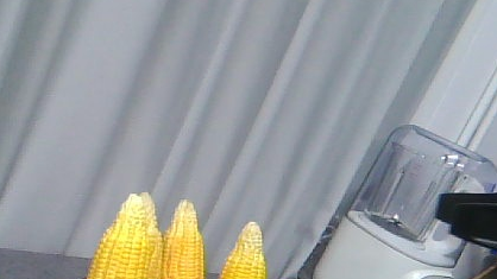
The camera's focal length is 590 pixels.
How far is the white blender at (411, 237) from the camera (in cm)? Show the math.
Actual span ≈ 21.3 cm
Edges: (352, 204), (456, 262)
Apparent span = √((456 - 352)² + (262 - 204)²) = 119 px
Distance from the camera = focal length · actual span / apparent span = 590 · 21.3 / 119 = 105.6 cm
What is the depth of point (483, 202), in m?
0.460
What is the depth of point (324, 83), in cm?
94.2
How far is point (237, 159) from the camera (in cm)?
91.3
